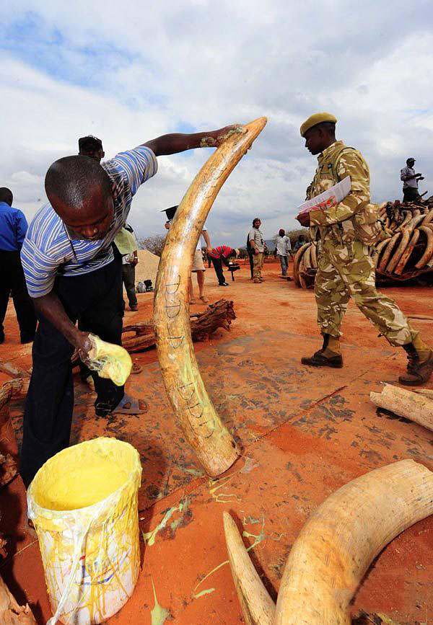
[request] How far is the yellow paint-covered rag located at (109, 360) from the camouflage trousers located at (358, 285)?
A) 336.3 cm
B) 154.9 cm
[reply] B
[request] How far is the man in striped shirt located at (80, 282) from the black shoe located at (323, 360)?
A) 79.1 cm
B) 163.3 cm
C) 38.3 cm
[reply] B
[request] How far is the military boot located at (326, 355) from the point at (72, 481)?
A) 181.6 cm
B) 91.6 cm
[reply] A
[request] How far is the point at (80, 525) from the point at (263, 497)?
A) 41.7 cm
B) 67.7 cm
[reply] B
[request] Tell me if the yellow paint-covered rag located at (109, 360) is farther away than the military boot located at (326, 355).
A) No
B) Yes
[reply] A
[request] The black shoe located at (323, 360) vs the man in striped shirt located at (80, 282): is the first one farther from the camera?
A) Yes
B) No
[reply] A
